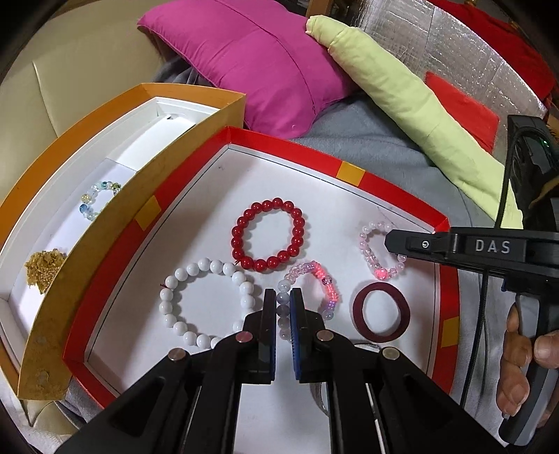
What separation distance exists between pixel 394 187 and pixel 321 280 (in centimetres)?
12.5

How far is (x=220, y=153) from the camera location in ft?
0.693

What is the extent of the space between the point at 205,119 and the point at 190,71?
0.236 metres

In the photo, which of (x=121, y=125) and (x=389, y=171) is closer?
(x=121, y=125)

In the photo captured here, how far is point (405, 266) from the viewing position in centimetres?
17.1

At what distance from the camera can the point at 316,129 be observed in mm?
291

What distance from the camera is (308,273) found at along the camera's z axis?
15.4 cm

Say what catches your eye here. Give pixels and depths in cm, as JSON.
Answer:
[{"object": "orange box", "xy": [147, 168], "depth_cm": 12.6}, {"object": "red-rimmed tray", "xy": [353, 174], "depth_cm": 19.7}]

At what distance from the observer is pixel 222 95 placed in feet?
0.689

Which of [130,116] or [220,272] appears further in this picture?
[130,116]

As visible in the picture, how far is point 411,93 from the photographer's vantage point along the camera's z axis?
252 millimetres

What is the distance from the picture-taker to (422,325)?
0.142m

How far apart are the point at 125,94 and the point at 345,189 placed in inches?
13.22

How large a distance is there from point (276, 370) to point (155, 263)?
115mm

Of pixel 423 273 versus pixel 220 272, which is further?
pixel 423 273

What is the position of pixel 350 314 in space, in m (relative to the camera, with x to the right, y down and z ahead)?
(0.051, 0.054, 0.141)

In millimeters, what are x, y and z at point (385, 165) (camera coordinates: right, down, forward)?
(155, -109, 273)

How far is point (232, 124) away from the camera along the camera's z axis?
0.210 metres
